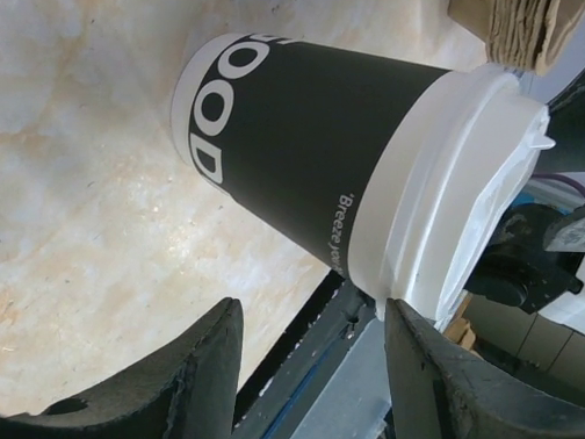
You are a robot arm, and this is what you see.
> From this vantage point, how far off is point 290,143? Answer in a sentence.
That's 0.159 m.
> So how far is point 255,368 from point 547,260? Tell me briefly.
approx 0.249 m
> Estimate the camera's range to point 547,260. Tell me briefly.
Depth: 0.400 m.
> Is the separation between point 255,368 and the camera under 0.16 m?
No
> Point 372,20 is how far from the camera? Tell me briefly.
0.290 m.
